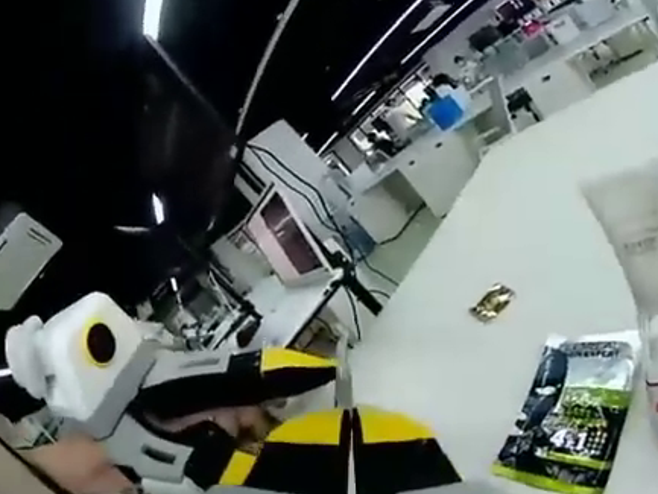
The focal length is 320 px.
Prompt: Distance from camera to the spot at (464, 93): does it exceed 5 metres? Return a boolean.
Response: false

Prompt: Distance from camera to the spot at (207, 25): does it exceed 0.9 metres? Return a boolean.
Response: true

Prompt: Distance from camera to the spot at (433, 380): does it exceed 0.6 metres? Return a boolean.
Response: false

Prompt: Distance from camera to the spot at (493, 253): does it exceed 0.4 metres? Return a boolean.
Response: true

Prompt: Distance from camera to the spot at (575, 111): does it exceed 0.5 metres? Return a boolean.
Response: true

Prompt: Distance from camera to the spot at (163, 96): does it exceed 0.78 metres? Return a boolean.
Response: false

